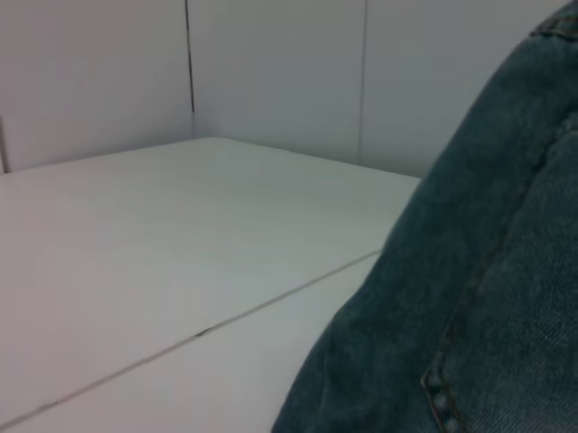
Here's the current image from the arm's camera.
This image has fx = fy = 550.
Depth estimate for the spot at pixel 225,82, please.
Its depth is about 39.6 in.
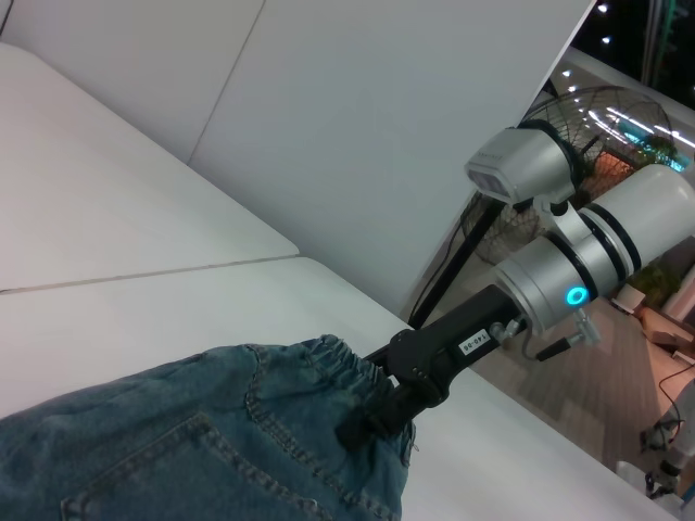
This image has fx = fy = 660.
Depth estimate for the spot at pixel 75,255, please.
Its depth is about 21.7 in.
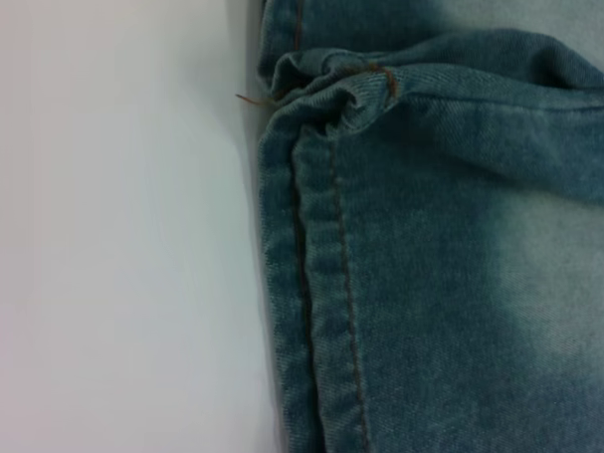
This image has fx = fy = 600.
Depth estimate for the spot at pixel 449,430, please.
Its depth is about 8.5 in.
